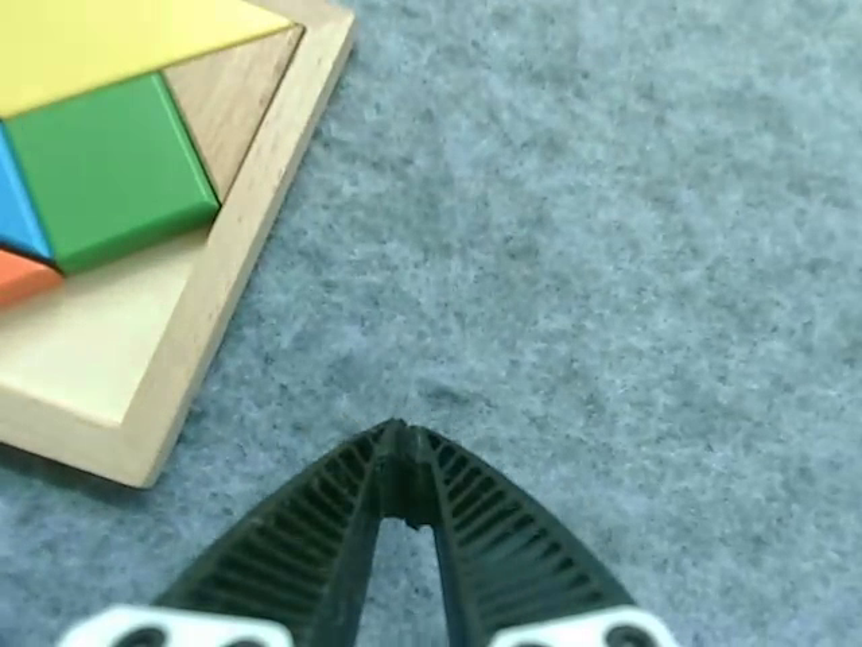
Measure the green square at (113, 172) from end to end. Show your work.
Physical size ≈ 3.6 cm
Endpoints: (83, 95), (142, 247)
Apparent size = √((142 − 83)² + (247 − 95)²) = 163 px
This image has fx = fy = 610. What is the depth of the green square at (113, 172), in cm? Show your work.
Distance = focal length × physical size ÷ apparent size = 610 × 3.6 ÷ 163 = 13.5 cm
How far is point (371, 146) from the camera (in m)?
0.152
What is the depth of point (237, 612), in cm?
7.8
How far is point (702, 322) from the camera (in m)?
0.156
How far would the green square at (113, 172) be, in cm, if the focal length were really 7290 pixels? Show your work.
Distance = focal length × physical size ÷ apparent size = 7290 × 3.6 ÷ 163 = 161.0 cm
